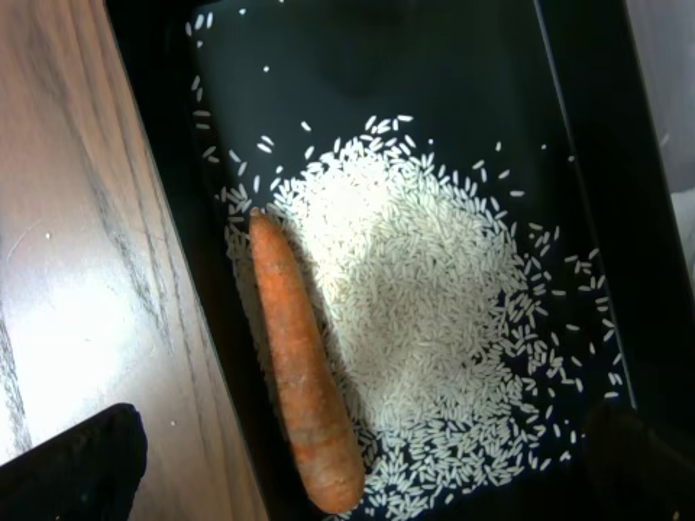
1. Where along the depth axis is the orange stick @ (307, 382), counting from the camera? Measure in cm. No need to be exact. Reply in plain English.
The camera sees the orange stick @ (307, 382) at a depth of 19 cm.
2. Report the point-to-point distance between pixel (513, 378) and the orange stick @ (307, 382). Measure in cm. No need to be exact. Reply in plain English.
The 3D distance between pixel (513, 378) and the orange stick @ (307, 382) comes to 10 cm.
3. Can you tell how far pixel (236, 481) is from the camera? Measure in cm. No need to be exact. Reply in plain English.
In this image, the depth of pixel (236, 481) is roughly 21 cm.
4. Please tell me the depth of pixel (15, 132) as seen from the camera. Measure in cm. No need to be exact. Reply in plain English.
In this image, the depth of pixel (15, 132) is roughly 19 cm.
